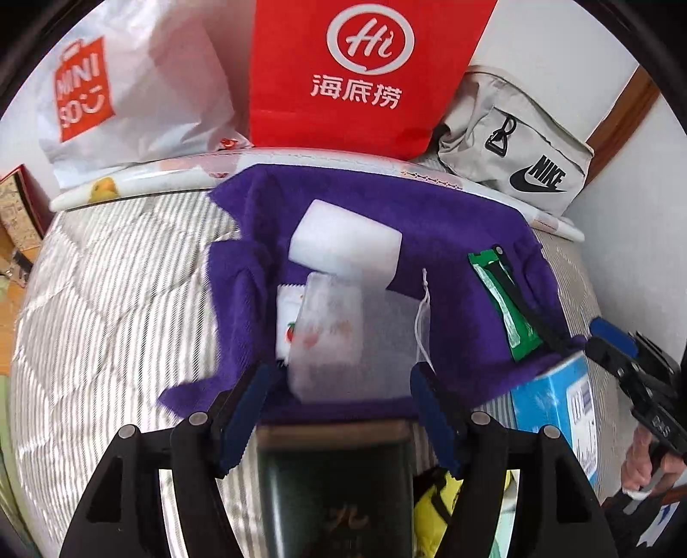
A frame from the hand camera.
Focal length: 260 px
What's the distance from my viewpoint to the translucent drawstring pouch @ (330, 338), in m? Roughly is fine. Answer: 0.18 m
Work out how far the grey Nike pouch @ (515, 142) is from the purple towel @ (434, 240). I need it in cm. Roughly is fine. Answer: 21 cm
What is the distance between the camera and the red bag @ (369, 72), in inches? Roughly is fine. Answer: 8 in
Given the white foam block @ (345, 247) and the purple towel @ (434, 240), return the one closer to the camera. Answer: The white foam block
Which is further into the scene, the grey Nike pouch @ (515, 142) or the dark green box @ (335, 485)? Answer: The grey Nike pouch
